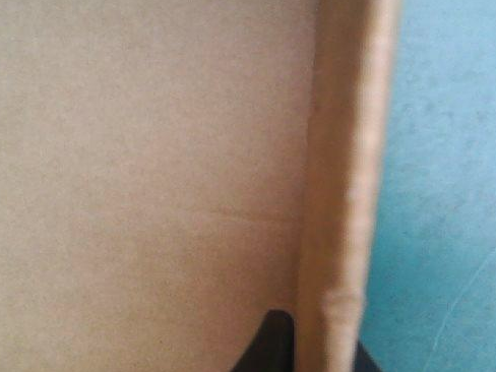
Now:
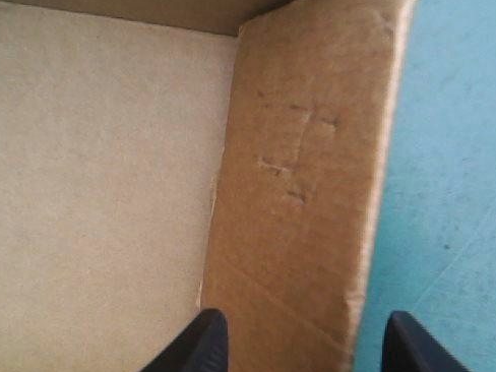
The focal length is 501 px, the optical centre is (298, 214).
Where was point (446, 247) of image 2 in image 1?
out of view
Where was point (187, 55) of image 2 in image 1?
out of view
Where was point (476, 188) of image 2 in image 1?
out of view
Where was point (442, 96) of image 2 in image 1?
out of view
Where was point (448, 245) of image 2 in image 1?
out of view
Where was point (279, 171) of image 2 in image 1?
moved
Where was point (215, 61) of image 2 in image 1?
out of view
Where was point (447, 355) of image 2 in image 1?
on the gripper
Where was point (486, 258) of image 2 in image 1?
out of view
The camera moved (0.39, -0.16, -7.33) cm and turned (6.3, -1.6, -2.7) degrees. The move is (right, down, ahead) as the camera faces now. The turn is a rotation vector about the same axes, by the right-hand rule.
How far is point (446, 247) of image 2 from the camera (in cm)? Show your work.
Match in image 1: out of view, so can't triangulate
Depth by eye: about 21.9 cm
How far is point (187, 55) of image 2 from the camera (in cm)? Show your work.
Match in image 1: out of view, so can't triangulate
Depth by eye: about 22.6 cm
